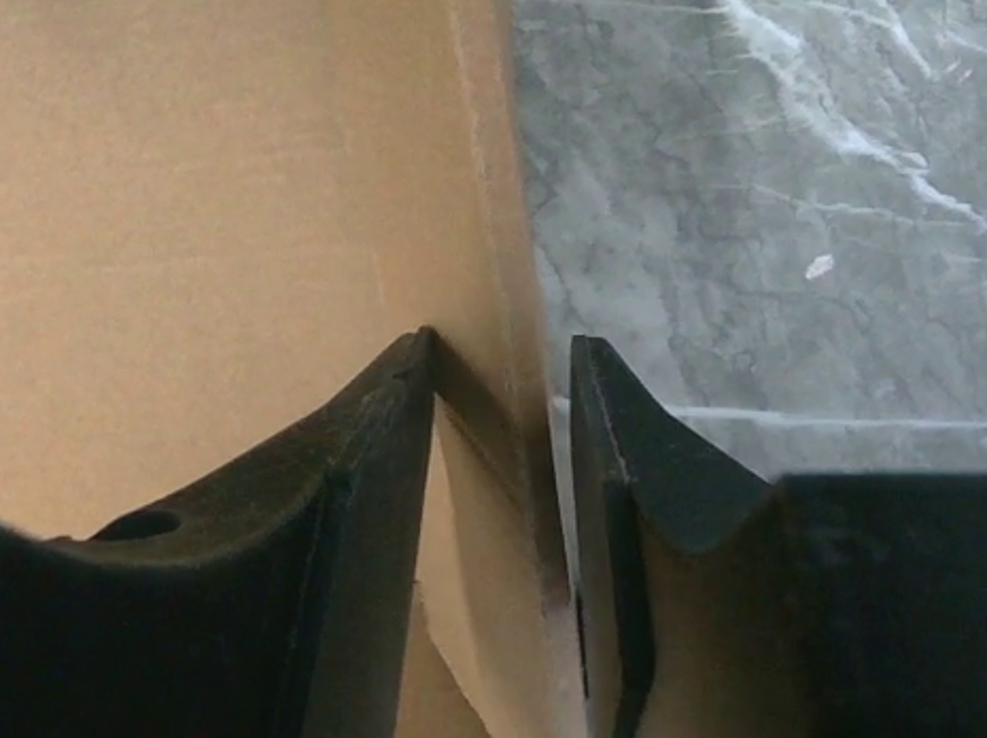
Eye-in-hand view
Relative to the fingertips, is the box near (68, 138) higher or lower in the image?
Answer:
Higher
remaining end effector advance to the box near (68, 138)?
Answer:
About 0.041 meters
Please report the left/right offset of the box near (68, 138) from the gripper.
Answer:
0.081 meters to the left
